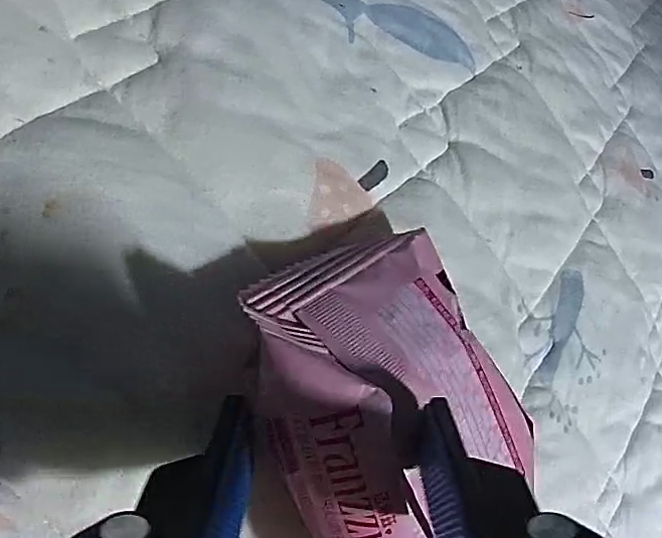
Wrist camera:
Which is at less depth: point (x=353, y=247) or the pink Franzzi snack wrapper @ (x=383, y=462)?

Pretty sure it's the pink Franzzi snack wrapper @ (x=383, y=462).

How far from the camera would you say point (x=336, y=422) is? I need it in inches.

It's about 4.5 in away.

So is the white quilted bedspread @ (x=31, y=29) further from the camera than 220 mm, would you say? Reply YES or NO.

NO

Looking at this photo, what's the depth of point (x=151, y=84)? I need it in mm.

Maybe 137 mm.

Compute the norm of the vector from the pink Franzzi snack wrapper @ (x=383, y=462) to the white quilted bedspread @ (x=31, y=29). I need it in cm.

About 12.0 cm, straight-line.

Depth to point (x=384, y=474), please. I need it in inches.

4.6 in or so.

